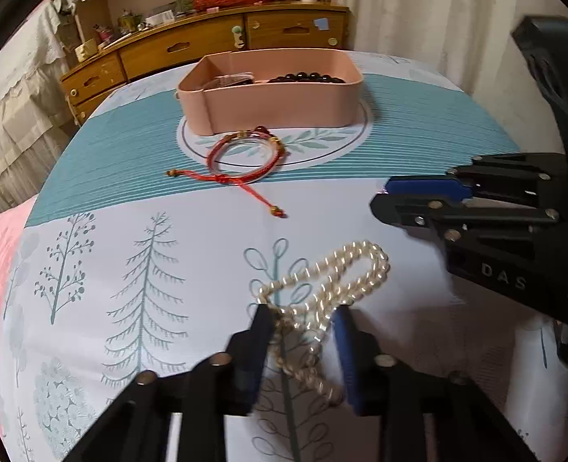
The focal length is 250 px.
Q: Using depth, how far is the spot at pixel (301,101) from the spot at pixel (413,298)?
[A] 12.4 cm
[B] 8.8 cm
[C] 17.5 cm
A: C
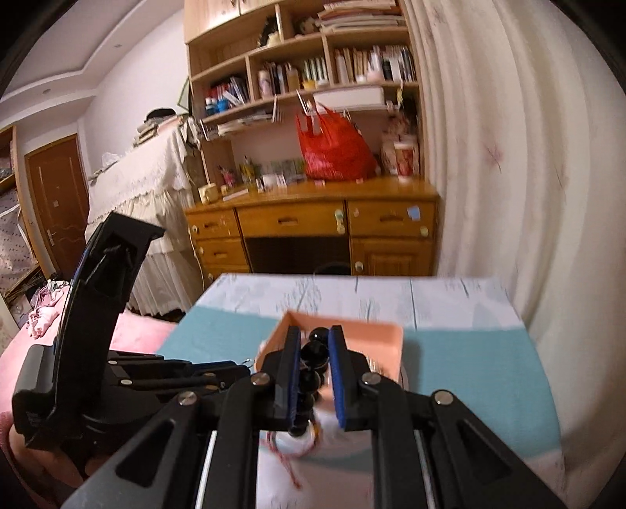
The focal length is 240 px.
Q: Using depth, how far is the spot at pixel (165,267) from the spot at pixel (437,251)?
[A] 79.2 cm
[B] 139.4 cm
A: B
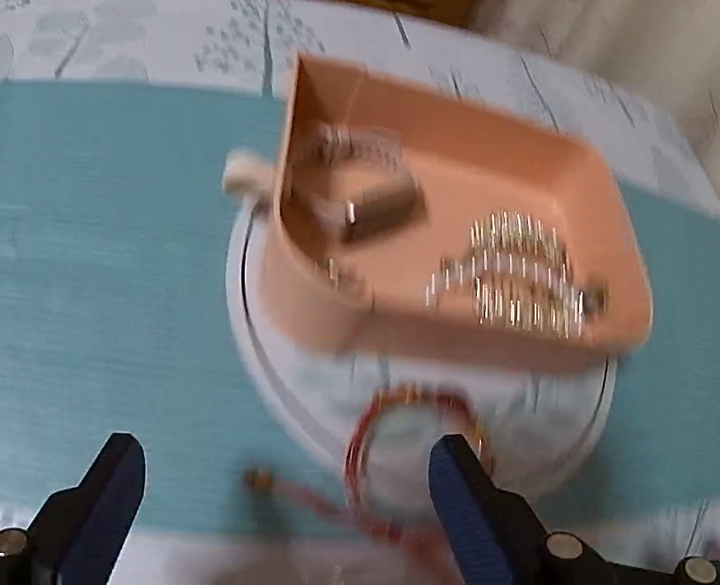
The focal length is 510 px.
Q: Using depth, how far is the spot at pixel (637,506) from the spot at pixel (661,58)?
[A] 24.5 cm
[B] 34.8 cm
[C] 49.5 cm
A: C
